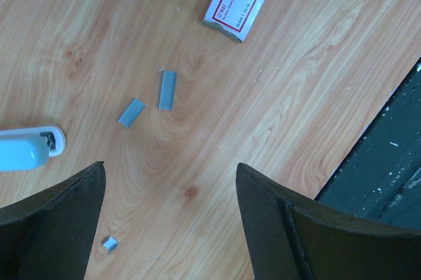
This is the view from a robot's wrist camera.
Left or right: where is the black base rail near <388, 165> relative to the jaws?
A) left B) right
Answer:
B
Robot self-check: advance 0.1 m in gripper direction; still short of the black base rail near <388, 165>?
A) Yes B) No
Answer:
B
